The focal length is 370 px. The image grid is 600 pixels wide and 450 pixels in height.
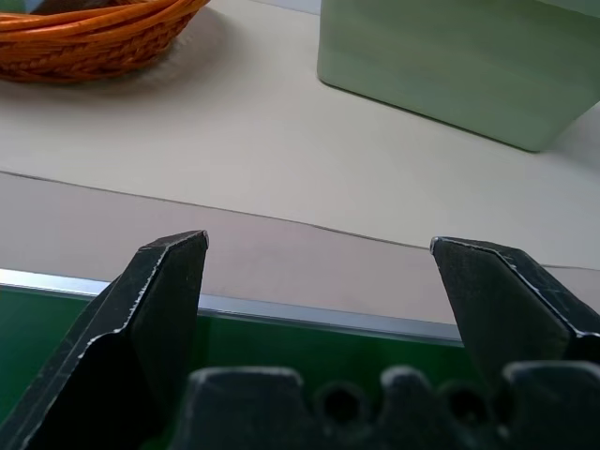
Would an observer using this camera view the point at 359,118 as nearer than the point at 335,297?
No

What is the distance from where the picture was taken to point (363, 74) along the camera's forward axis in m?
0.286

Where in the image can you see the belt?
[309, 347]

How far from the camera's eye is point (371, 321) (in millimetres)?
105

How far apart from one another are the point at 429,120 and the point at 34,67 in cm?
29.3

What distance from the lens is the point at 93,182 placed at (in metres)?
0.200

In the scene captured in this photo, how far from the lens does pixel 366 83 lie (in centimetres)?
29.0

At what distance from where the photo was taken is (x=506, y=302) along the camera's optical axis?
0.071 m

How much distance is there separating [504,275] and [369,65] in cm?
24.8

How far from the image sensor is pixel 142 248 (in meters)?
0.077

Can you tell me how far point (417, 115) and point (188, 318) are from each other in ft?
0.990

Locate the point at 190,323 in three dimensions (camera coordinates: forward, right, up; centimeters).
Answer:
(8.3, -2.3, -2.2)

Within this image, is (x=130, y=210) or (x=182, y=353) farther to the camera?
(x=130, y=210)

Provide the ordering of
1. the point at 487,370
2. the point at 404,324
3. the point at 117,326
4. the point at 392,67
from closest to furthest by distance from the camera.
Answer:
the point at 117,326
the point at 487,370
the point at 404,324
the point at 392,67

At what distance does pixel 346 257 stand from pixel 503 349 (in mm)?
123

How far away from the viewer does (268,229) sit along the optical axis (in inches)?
7.79

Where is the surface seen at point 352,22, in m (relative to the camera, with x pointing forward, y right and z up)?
(0.266, 0.041, 0.145)

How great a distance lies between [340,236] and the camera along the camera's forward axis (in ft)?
0.668
